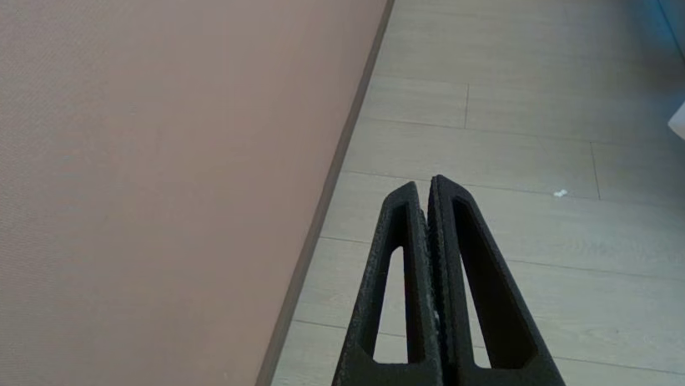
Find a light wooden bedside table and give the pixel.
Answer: not in view
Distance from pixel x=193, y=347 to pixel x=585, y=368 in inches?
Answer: 24.9
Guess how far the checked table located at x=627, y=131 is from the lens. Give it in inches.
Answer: not in view
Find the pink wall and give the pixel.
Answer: x=93, y=165
